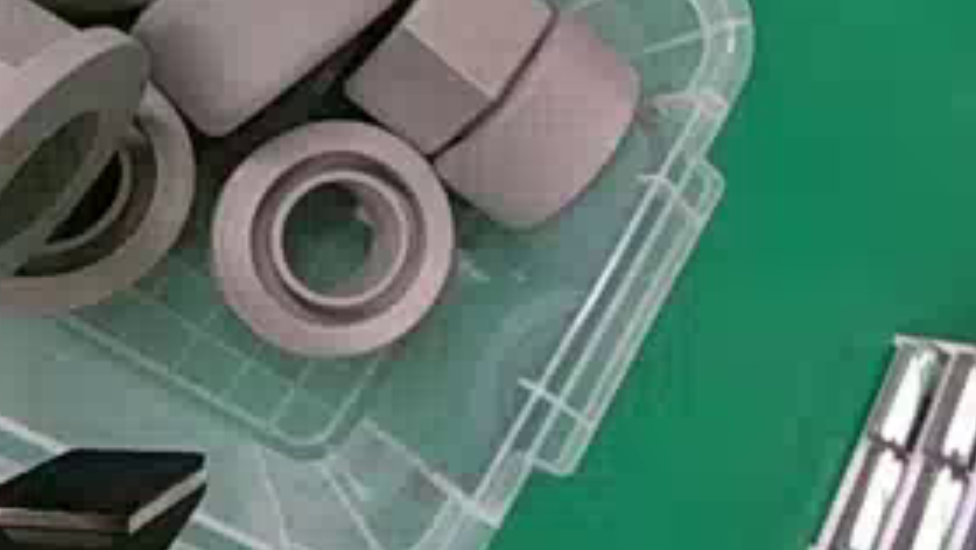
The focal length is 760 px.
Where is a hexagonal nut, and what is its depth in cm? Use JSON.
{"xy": [432, 82], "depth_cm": 31.1}
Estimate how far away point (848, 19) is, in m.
0.554
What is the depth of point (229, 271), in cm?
29.4
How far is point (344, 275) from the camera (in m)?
0.362
